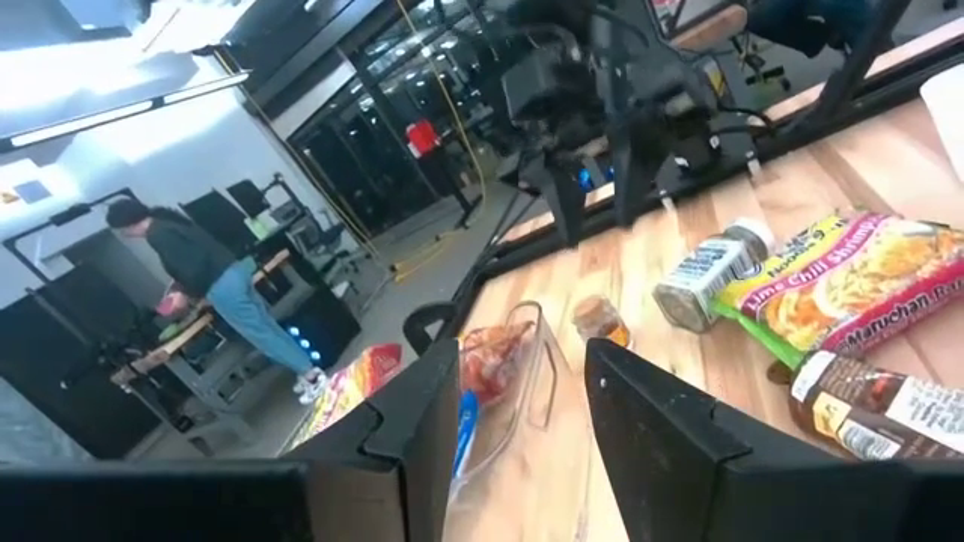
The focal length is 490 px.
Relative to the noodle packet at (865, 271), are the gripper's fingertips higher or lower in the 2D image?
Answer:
The gripper's fingertips are lower in the 2D image.
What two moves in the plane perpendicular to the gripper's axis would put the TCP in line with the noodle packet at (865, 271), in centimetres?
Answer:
Shift 23.5 centimetres right and 4.9 centimetres down.
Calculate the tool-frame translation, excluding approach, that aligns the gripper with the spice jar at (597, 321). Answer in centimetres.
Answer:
Go 9.0 centimetres right and 13.3 centimetres down.
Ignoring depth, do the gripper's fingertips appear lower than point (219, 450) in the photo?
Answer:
No.
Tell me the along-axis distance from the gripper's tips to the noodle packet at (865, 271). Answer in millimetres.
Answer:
199 millimetres along the approach axis.
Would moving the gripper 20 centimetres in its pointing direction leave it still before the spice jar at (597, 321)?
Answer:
Yes
